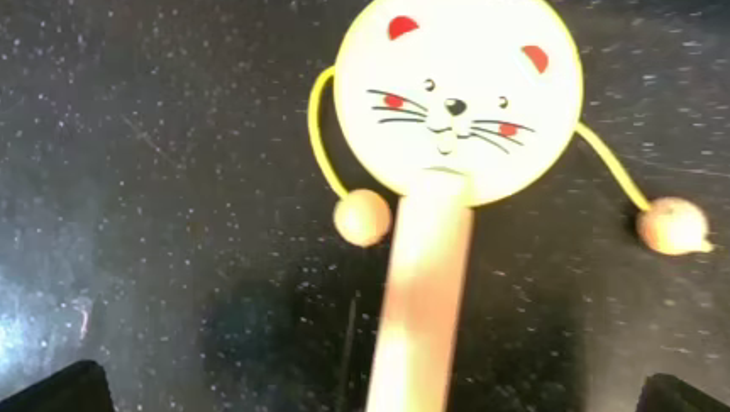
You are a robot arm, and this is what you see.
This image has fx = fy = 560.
> Depth estimate for the wooden rattle drum located at (x=456, y=83), please. Give it in centimetres.
10.4 cm.
> Depth estimate for the spot at (x=470, y=155), please. Give it in centimetres.
10.4 cm.
> Depth estimate for the spot at (x=97, y=48), please. Give it in centimetres.
12.7 cm.
> Depth estimate for the straight handle located at (x=417, y=346), please. Give it in centimetres.
10.2 cm.
> Depth estimate for the spot at (x=129, y=219), please. Give it in centimetres.
12.5 cm.
